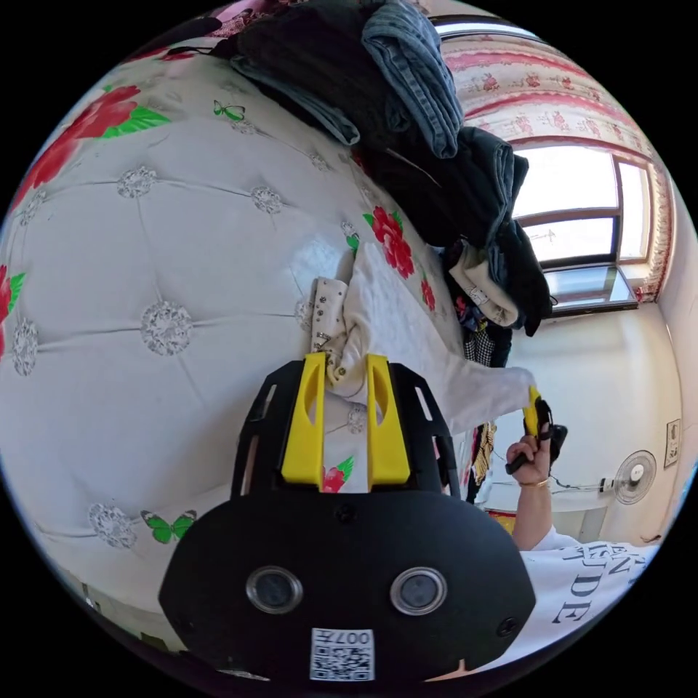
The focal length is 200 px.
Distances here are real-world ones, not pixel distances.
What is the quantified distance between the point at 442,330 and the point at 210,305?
55.7cm

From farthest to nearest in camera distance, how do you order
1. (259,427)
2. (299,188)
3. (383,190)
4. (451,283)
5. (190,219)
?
(451,283) → (383,190) → (299,188) → (190,219) → (259,427)

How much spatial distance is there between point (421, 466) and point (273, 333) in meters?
0.147

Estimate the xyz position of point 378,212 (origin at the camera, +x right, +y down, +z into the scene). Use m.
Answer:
(0.053, -0.272, 0.334)

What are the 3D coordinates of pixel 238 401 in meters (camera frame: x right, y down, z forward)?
(-0.083, 0.034, 0.138)

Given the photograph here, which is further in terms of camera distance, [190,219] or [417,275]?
[417,275]

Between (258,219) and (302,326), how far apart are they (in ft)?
0.366

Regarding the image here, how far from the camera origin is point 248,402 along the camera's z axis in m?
0.143

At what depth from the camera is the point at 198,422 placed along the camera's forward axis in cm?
11.3

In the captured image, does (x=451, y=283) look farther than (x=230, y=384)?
Yes

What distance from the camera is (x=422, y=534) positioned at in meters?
0.040

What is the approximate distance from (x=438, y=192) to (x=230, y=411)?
0.582 m

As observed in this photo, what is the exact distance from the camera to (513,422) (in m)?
1.599

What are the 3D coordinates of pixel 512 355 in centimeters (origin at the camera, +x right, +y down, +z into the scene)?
(175.0, -0.7, 180.5)

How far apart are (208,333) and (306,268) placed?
0.117 meters

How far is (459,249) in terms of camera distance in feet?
1.963

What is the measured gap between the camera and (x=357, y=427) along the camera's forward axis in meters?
0.237

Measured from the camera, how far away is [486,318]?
684 mm

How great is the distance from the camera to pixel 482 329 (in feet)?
2.369

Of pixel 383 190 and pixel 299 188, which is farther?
pixel 383 190

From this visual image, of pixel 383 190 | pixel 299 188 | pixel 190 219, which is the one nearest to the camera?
pixel 190 219

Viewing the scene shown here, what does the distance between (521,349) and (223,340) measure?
8.266ft

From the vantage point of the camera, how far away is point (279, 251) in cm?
17.3
